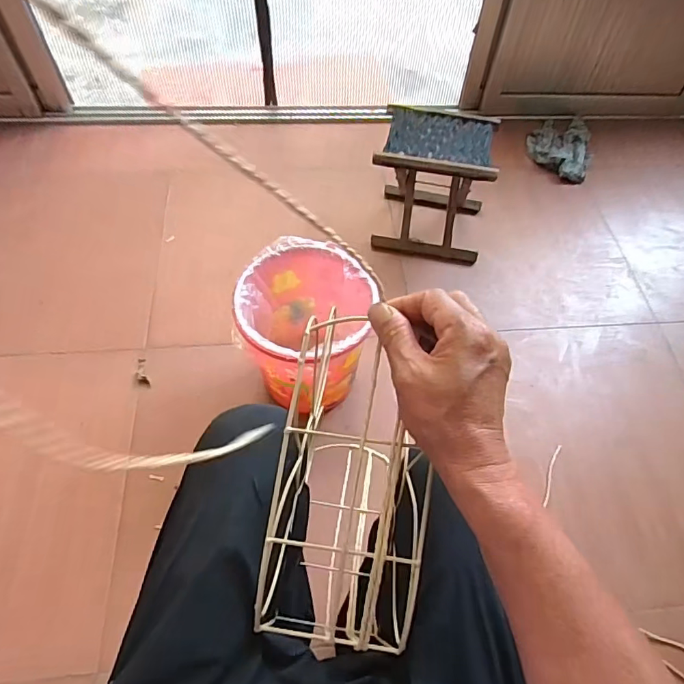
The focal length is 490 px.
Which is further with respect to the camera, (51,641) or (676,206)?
(676,206)

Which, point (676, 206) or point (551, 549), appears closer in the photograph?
point (551, 549)

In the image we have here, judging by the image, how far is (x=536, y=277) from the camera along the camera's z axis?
1.209 meters

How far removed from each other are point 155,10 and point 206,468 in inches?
92.76

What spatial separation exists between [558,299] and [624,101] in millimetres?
780

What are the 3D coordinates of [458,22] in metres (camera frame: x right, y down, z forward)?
(0.490, -1.335, 2.102)

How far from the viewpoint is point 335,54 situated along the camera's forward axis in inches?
76.05

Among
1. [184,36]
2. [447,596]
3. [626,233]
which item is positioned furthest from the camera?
[184,36]

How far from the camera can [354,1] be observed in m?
2.224

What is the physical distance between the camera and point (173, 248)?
1.227 m

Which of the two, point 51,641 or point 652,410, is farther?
point 652,410

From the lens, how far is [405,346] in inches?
13.76

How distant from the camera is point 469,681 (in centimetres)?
38.2

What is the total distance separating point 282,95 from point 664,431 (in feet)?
4.934

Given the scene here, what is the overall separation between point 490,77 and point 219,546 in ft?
4.945

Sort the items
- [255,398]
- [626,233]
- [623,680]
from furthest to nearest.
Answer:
[626,233] → [255,398] → [623,680]

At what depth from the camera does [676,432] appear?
39.27 inches

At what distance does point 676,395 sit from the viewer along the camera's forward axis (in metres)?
1.040

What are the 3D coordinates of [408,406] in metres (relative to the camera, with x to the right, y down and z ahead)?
(0.046, 0.045, 0.333)

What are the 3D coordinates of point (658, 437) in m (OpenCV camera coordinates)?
(0.661, 0.200, 0.998)

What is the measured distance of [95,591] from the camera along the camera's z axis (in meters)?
0.800

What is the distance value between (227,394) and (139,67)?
4.617 feet

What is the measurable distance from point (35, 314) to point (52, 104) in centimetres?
76.7
